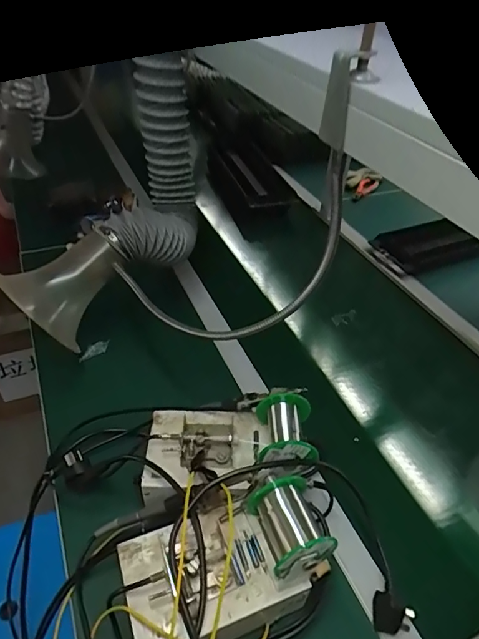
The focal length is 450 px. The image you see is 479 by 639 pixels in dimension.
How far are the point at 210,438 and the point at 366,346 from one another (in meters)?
0.445

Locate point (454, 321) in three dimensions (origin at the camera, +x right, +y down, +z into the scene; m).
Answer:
(0.469, 0.005, 0.984)

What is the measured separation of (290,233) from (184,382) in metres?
0.523

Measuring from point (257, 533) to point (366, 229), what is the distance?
102.3 centimetres

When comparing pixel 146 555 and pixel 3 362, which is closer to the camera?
pixel 146 555

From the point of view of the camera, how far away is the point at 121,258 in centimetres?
76.1

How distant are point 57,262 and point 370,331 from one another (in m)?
0.599

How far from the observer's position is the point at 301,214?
1230 millimetres

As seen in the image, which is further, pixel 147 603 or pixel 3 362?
pixel 3 362

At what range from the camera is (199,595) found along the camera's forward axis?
0.445 metres

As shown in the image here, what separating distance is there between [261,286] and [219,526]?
0.671 meters

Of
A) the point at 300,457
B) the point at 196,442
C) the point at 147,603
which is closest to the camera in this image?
the point at 147,603

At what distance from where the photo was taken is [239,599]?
451 millimetres

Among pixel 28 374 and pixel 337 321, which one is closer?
pixel 337 321

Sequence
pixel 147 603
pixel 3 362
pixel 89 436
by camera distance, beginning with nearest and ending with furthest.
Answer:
pixel 147 603 < pixel 89 436 < pixel 3 362

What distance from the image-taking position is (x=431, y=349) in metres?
0.882

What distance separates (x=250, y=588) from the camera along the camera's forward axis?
0.460 metres

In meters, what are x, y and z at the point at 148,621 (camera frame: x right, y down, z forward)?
(-0.088, 0.293, 0.437)

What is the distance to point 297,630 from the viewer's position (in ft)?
1.597

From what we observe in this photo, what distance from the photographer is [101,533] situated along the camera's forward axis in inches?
21.08

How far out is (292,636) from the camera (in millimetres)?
484

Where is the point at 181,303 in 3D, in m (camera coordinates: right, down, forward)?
(-0.118, -0.032, 0.923)

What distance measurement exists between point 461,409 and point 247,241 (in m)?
0.712
